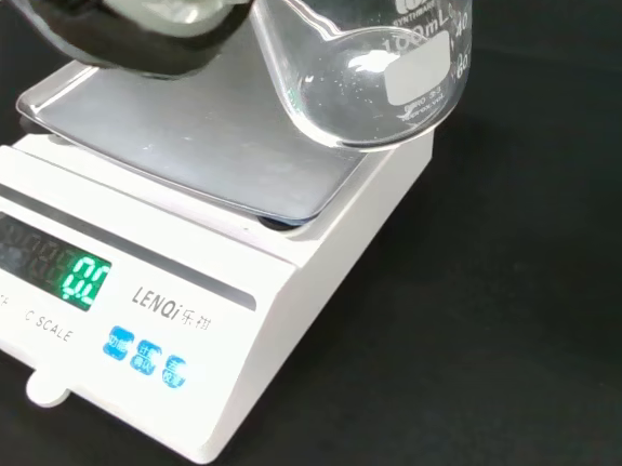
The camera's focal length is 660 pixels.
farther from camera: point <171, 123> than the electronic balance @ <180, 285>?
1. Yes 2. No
1. Yes
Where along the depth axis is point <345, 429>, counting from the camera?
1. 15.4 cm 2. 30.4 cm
2. 30.4 cm
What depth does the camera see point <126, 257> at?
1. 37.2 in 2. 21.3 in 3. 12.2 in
3. 12.2 in
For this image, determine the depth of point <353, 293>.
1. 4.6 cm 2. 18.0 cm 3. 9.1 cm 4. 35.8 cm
4. 35.8 cm
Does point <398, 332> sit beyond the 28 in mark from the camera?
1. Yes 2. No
2. No
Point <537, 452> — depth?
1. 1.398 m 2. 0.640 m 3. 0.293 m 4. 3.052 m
3. 0.293 m
